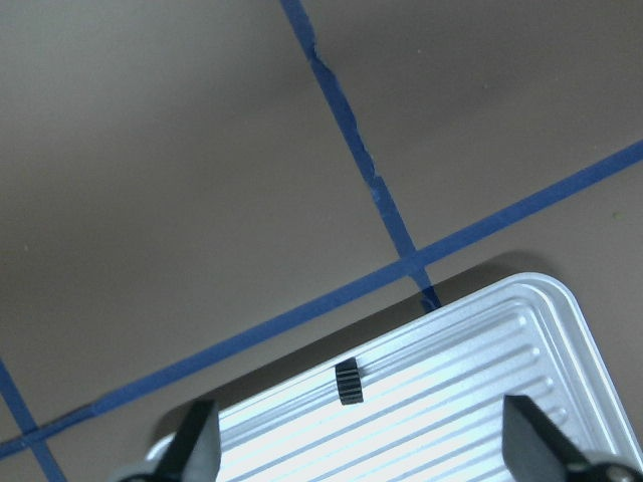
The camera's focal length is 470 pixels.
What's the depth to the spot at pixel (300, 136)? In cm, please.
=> 25.6 cm
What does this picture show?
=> A ribbed, pale metallic tray with a small black piece on it lies on a brownish-grey surface crossed by blue tape lines, with dark gripper fingers at the bottom edge.
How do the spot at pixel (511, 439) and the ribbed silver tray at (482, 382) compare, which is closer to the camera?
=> the spot at pixel (511, 439)
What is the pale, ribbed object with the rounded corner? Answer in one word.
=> Tray
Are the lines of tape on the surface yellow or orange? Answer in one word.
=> Blue
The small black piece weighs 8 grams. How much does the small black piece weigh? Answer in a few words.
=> 8 grams
